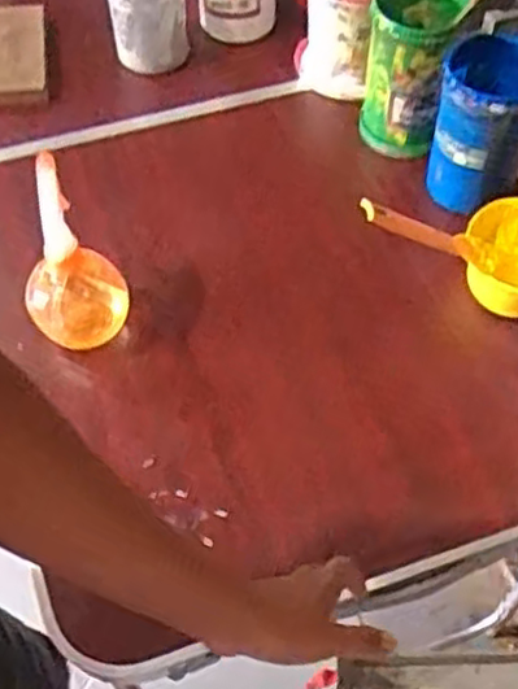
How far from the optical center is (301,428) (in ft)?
2.487

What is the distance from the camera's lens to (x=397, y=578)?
69.7cm

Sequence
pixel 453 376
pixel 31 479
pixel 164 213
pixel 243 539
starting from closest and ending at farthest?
pixel 31 479 → pixel 243 539 → pixel 453 376 → pixel 164 213

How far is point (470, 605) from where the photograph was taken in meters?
1.376

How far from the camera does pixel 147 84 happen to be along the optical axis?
41.26 inches

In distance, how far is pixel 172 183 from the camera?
0.972m

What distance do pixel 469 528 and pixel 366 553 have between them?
3.68 inches

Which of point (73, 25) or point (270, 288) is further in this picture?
point (73, 25)

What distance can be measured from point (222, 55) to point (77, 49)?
170 mm

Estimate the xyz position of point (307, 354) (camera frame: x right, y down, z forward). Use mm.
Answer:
(45, 11, 801)

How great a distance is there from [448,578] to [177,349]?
1.049 ft

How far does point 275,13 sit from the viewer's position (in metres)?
1.063

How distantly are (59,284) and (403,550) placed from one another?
0.372m

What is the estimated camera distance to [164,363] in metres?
0.808

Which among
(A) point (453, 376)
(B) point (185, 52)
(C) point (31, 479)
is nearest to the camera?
(C) point (31, 479)

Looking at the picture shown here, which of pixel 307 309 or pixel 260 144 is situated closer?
pixel 307 309

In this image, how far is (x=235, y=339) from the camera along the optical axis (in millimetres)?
820

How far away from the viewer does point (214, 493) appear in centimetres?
73.7

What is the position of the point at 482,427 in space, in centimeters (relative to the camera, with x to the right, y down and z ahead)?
(20.3, 7.6, 77.8)

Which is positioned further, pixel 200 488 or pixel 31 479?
pixel 200 488

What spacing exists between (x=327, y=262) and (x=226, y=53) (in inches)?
13.76

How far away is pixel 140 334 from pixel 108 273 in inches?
2.58

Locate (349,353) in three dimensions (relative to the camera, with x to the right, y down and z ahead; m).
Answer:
(0.085, 0.009, 0.806)
